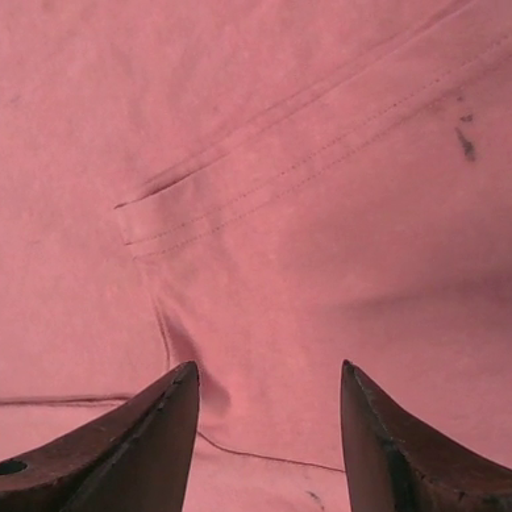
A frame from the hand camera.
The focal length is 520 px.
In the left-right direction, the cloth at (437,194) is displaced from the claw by 5.7 cm to the right.
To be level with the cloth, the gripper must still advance 6.4 cm.
